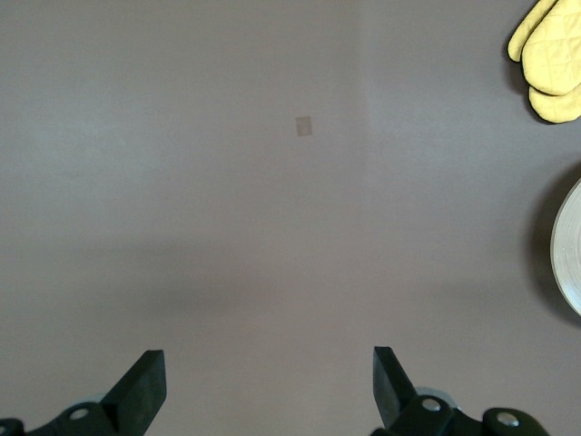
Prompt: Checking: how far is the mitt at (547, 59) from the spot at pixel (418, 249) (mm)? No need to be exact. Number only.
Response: 334

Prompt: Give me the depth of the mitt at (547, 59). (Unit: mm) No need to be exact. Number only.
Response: 509

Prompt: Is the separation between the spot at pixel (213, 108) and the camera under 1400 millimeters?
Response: Yes.

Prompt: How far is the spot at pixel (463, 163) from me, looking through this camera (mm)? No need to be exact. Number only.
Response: 560

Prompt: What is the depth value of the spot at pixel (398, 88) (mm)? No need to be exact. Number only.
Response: 551

